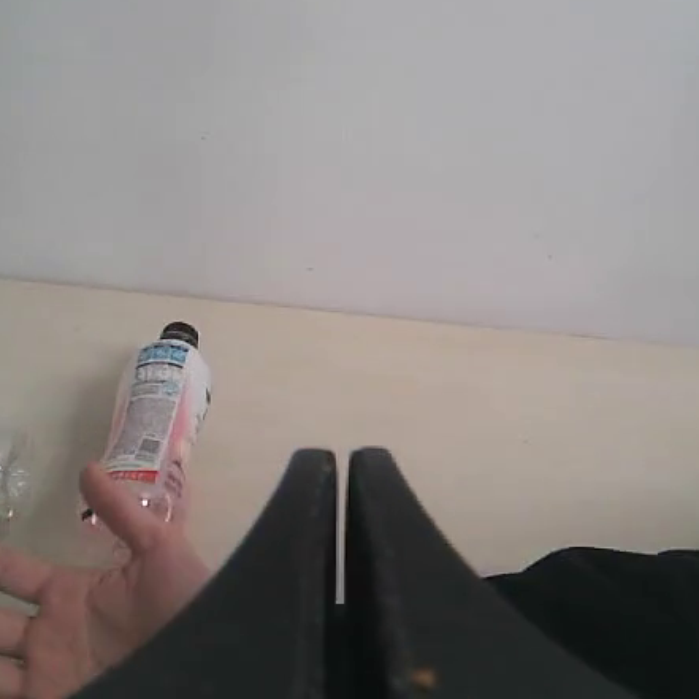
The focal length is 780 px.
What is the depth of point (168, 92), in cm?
64.6
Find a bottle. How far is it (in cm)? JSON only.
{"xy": [162, 401], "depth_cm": 53.2}
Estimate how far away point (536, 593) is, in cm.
36.5
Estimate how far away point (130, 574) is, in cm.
34.7
